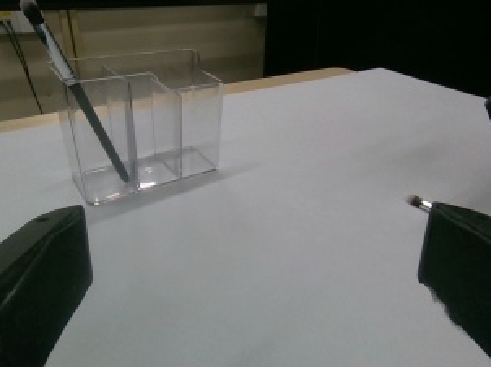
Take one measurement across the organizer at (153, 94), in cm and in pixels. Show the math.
Actual size ≈ 11.6 cm
Edge pixels: (133, 53), (154, 186)
Size in the image = √((154 - 133)² + (186 - 53)²) = 135 px
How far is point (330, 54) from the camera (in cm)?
148.5
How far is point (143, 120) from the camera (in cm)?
27.1
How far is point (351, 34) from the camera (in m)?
1.354
